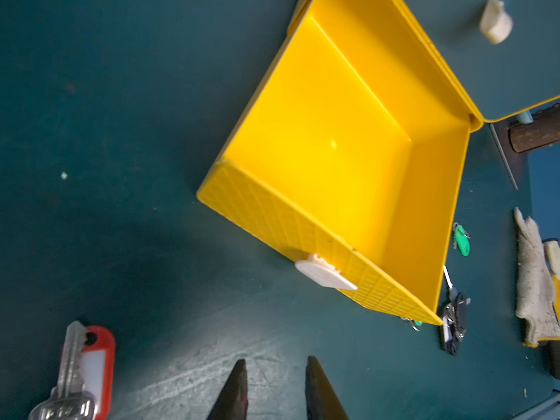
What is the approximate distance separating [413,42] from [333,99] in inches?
2.74

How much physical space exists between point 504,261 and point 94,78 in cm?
57.2

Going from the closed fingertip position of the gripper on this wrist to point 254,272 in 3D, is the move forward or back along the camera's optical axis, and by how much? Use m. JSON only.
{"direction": "forward", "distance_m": 0.071}

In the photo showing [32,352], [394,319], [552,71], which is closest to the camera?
[32,352]

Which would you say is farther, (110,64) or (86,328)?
(110,64)

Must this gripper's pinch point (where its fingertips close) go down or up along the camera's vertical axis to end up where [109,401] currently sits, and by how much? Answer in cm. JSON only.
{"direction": "down", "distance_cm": 3.5}

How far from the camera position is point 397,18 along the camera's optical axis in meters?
0.181

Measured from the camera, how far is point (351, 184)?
0.724 ft

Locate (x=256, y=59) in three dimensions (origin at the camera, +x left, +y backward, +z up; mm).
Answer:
(18, -189, 110)

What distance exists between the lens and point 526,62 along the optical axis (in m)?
0.169

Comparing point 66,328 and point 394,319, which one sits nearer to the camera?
point 66,328

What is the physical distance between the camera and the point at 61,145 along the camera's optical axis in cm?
12.1

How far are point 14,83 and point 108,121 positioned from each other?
0.039 meters

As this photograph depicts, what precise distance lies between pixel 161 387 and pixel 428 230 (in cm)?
22.5

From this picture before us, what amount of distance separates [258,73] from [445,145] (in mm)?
194

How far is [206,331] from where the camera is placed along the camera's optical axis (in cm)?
14.2

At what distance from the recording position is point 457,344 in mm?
285

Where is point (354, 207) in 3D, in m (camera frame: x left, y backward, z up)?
(-0.069, -0.219, 0.002)

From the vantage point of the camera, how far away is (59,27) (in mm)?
129

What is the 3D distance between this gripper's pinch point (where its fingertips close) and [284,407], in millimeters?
103

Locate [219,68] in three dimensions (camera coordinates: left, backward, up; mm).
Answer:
(43, -172, 94)

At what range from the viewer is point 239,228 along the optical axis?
0.163 m

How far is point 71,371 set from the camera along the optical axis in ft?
0.347

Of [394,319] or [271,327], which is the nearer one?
[271,327]

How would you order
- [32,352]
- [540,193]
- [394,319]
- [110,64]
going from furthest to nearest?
[540,193]
[394,319]
[110,64]
[32,352]

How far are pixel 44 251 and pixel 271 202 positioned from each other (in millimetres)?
112

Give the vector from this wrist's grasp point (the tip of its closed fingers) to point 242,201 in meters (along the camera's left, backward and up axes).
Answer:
(0.019, -0.030, 0.059)
